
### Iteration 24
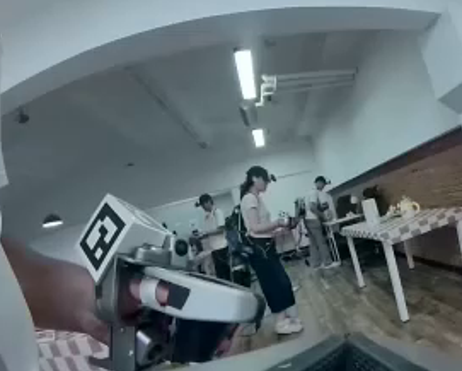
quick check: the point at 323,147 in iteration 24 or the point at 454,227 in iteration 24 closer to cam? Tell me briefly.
The point at 454,227 in iteration 24 is the nearer one.
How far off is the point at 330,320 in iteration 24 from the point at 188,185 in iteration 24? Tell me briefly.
roughly 4.88 meters

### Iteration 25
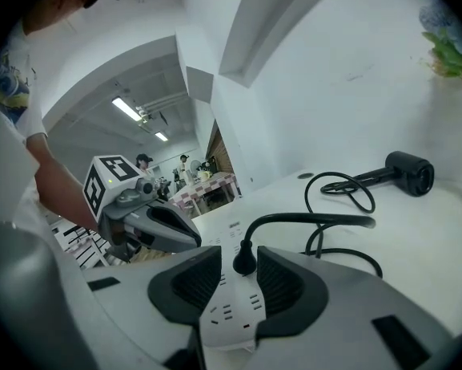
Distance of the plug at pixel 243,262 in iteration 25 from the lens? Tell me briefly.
Roughly 0.13 meters.
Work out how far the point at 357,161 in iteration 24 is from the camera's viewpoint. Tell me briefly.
About 4.05 meters.
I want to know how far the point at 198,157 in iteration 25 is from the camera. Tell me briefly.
5.13 meters.
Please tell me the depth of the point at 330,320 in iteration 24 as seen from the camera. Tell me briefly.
Depth: 2.20 meters.
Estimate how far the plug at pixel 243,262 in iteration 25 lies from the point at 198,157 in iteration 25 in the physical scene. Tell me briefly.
Around 5.36 meters.
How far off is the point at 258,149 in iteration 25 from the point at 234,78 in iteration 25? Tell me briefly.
About 0.53 meters, straight-line.
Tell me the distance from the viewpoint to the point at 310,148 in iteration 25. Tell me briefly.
It's roughly 0.46 meters from the lens.
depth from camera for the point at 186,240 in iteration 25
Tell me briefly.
It's roughly 0.15 meters from the lens.
